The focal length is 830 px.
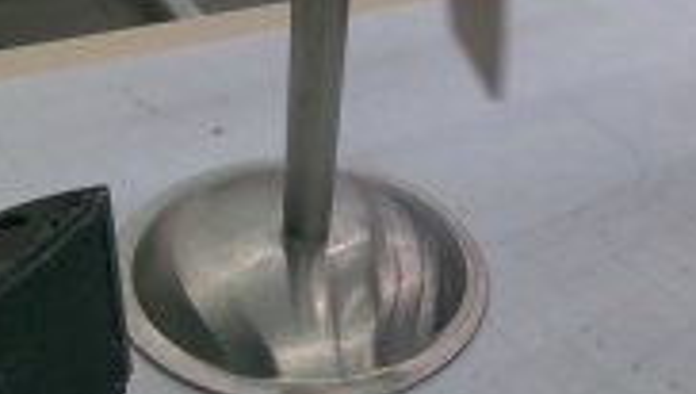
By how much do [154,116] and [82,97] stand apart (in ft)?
0.14

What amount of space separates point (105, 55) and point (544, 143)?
9.83 inches

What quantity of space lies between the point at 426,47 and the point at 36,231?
0.46m

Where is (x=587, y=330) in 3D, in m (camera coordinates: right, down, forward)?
(0.095, 0.053, 0.323)

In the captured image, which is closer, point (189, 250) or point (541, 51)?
point (189, 250)

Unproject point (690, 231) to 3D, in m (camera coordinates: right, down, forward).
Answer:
(0.163, 0.017, 0.382)

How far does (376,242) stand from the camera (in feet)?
1.15

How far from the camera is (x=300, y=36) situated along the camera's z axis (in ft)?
0.91

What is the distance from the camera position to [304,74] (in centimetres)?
28.4

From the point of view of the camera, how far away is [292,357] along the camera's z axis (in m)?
0.30

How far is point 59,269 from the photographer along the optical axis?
3.09 inches

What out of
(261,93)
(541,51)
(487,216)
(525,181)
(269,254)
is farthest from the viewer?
(541,51)

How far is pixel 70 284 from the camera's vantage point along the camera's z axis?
80 mm

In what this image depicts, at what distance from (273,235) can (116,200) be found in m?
0.07

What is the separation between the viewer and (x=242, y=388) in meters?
0.29

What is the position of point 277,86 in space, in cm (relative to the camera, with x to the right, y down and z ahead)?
(-3.8, -6.2, 46.7)

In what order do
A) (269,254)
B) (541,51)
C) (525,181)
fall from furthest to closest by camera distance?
(541,51) → (525,181) → (269,254)

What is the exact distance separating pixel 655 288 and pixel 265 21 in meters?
0.30

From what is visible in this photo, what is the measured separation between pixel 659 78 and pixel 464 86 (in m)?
0.14

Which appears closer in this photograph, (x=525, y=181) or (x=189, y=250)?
(x=189, y=250)

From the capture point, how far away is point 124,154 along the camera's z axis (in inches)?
15.74

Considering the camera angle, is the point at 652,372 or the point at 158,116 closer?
the point at 652,372

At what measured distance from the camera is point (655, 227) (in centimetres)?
38.2
